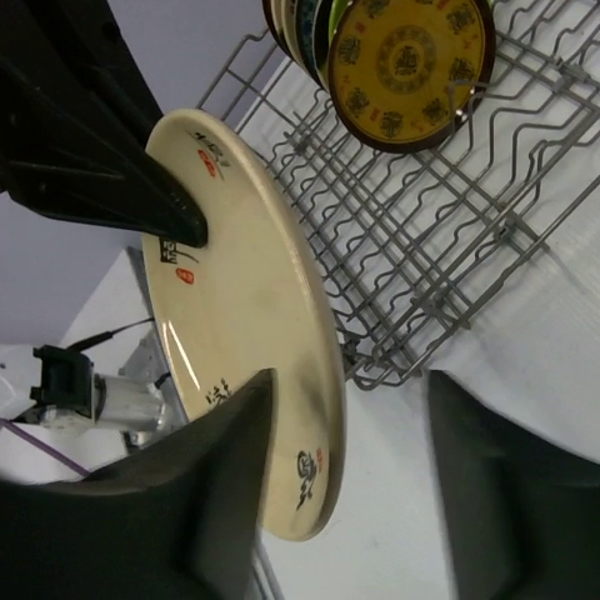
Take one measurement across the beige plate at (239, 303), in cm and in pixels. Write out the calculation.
Real span: about 14.1 cm
Opposite edges: (180, 110), (311, 536)
Span in the image = sqrt((311 - 180)^2 + (536 - 110)^2) = 446 px
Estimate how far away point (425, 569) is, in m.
0.370
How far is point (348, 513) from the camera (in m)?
0.425
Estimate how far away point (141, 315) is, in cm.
70.7
